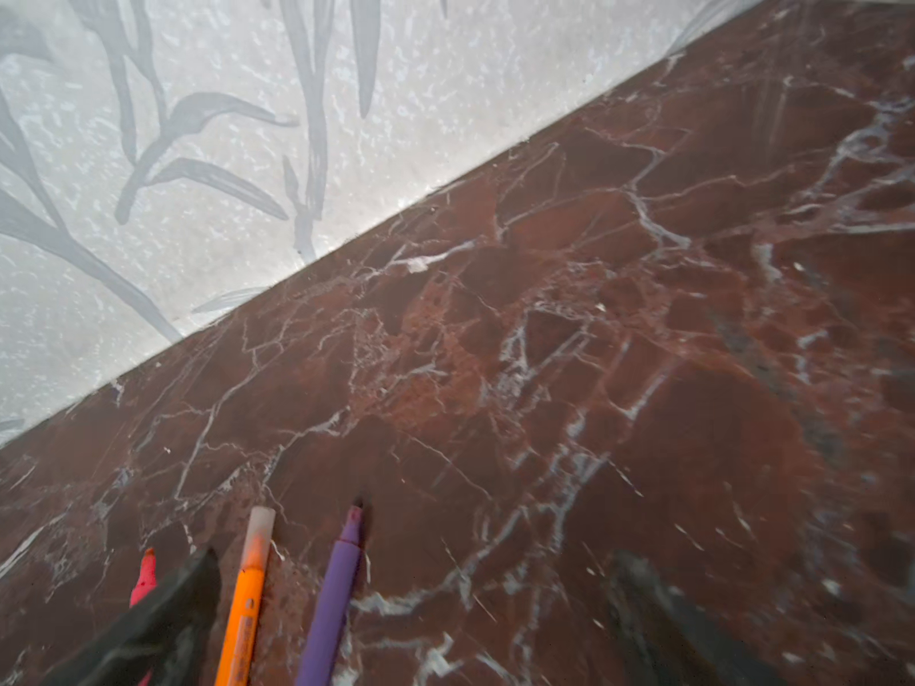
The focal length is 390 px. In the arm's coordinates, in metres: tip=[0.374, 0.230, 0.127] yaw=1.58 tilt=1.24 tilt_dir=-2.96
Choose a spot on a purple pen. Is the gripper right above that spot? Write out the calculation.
Purple pen: at (320, 651)
Where the gripper would land: (515, 633)
Error right in the image ≈ -0.094 m
Error up in the image ≈ -0.003 m
Image right, in the arm's axes = (cos(yaw), sin(yaw)) = (cos(1.58), sin(1.58)) = (-0.009, 1.000)
Image up, in the arm's axes = (-sin(yaw), cos(yaw)) = (-1.000, -0.009)
Move = error right × image right + error up × image up = -0.094 × (-0.009, 1.000) + (-0.003) × (-1.000, -0.009) = (0.004, -0.094) m
Target = tip + move = (0.374, 0.230) + (0.004, -0.094) = (0.378, 0.136) m
Distance to move = √(0.004² + (-0.094)²) = 0.094 m
Lined up (within 0.02 m)? 0.094 ≥ 0.02, so no
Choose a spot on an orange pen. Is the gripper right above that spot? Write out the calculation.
Orange pen: at (240, 658)
Where the gripper would land: (515, 633)
Error right in the image ≈ -0.144 m
Error up in the image ≈ -0.004 m
Image right, in the arm's axes = (cos(yaw), sin(yaw)) = (cos(1.58), sin(1.58)) = (-0.009, 1.000)
Image up, in the arm's axes = (-sin(yaw), cos(yaw)) = (-1.000, -0.009)
Move = error right × image right + error up × image up = -0.144 × (-0.009, 1.000) + (-0.004) × (-1.000, -0.009) = (0.005, -0.144) m
Target = tip + move = (0.374, 0.230) + (0.005, -0.144) = (0.379, 0.086) m
Distance to move = √(0.005² + (-0.144)²) = 0.144 m
Lined up (within 0.02 m)? 0.144 ≥ 0.02, so no
